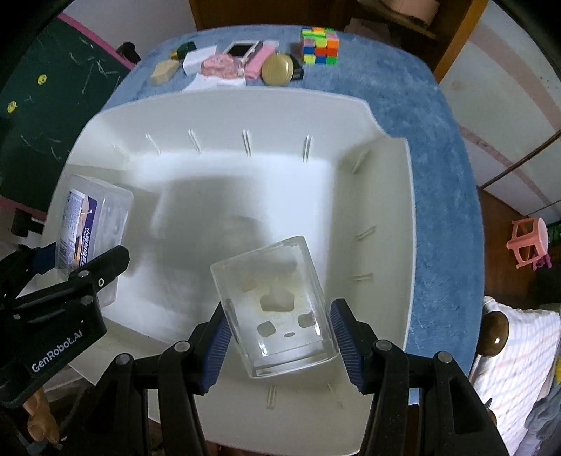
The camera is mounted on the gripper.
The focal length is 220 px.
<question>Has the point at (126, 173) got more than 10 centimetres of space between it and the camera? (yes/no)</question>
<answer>Yes</answer>
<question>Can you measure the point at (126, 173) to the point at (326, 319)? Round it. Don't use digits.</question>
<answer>Twenty-eight centimetres</answer>
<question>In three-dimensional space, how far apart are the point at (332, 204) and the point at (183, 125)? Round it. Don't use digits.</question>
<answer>Seventeen centimetres</answer>
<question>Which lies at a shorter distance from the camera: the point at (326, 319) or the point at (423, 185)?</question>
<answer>The point at (326, 319)</answer>
